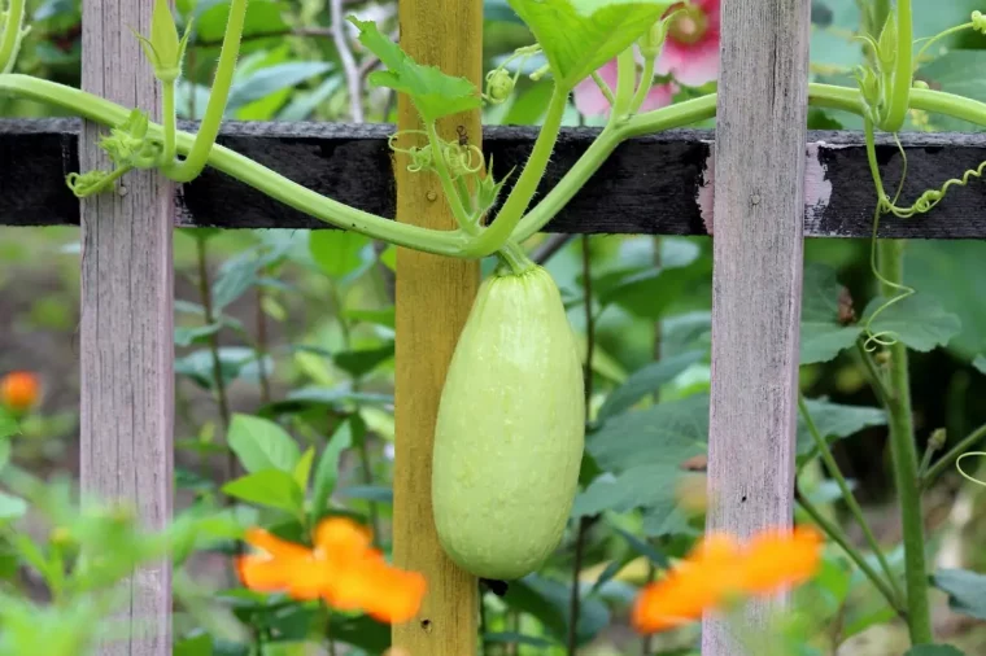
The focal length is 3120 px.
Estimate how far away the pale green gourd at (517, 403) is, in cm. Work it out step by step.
Edge pixels: (532, 265), (509, 581)
Real span ≈ 16.9 cm
Apparent span = sqrt((532 - 509)^2 + (581 - 265)^2) = 317 px
Depth = focal length * real span / apparent span = 3120 * 16.9 / 317 = 166.3 cm
